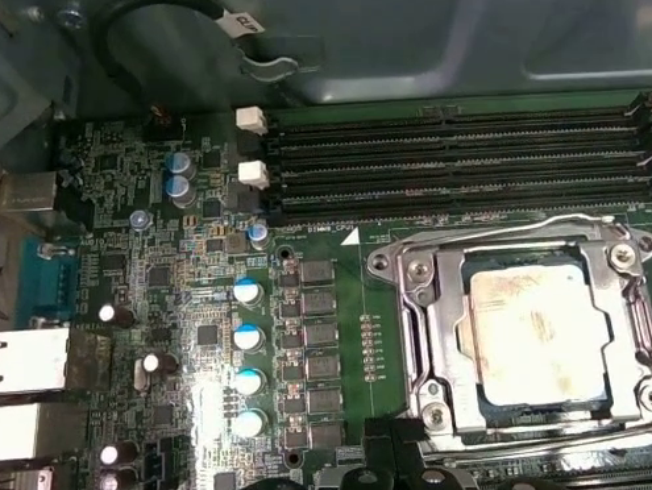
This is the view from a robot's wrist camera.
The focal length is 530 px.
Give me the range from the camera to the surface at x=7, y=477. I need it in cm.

15.1

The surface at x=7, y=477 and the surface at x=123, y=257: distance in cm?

7.2

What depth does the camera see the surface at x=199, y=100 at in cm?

19.2

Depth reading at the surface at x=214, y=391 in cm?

17.0

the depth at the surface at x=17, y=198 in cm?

16.4

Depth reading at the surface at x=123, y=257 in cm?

18.3

